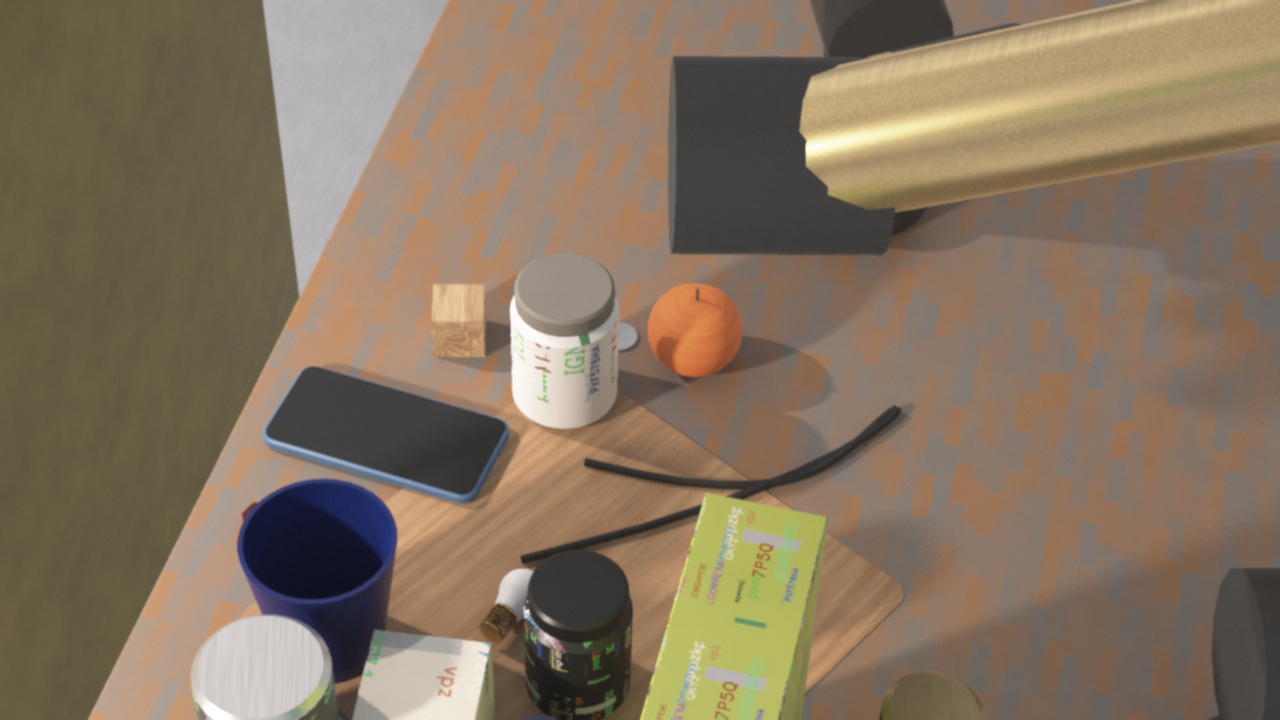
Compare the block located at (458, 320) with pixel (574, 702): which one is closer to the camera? pixel (574, 702)
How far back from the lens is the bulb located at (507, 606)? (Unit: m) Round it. ~1.3 m
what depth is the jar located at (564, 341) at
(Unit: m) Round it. ~1.4 m
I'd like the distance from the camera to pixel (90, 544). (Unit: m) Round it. ~1.9 m
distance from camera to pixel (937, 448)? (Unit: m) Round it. ~1.5 m
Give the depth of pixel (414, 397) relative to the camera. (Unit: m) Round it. ~1.5 m
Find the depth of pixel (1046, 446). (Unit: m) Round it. ~1.5 m
